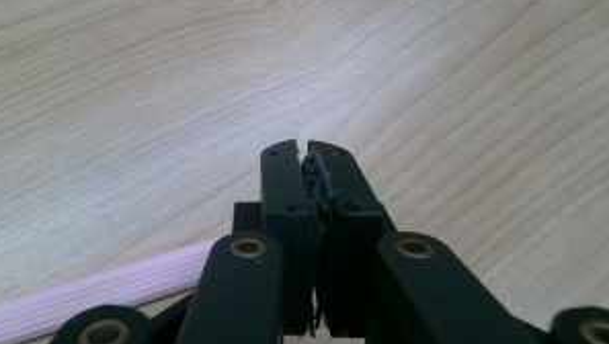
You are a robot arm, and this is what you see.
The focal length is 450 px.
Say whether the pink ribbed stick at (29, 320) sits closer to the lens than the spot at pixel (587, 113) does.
Yes
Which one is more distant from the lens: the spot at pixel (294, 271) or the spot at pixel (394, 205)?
The spot at pixel (394, 205)
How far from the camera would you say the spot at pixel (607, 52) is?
Approximately 20.0 cm
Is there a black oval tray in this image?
No
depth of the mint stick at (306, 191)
No mint stick in view
